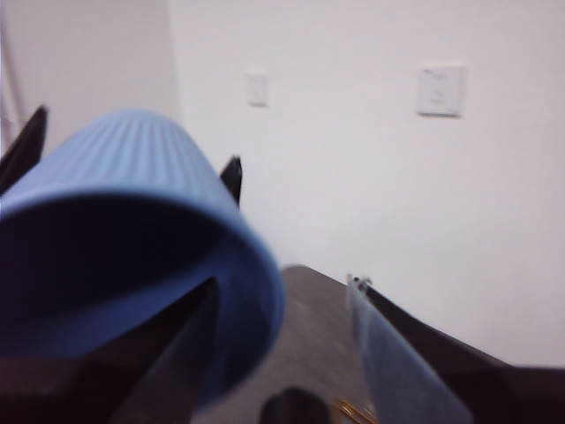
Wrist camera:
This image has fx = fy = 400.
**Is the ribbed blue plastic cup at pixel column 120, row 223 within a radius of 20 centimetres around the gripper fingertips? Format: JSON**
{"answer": true}

